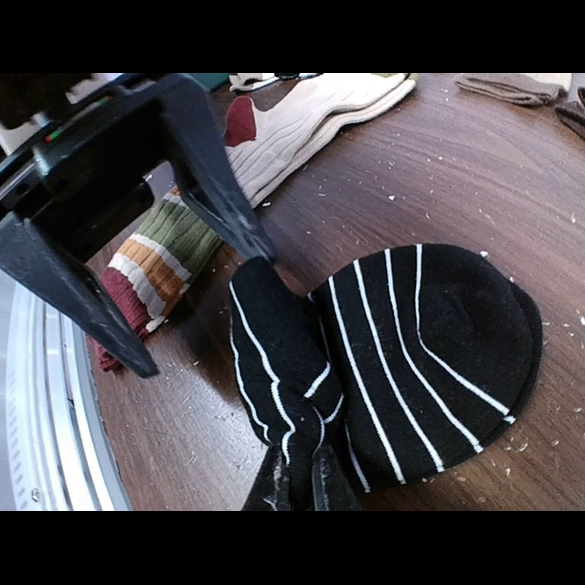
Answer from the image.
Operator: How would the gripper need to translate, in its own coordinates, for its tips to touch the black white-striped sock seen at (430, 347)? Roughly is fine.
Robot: Right by 4 cm, up by 3 cm, forward by 2 cm
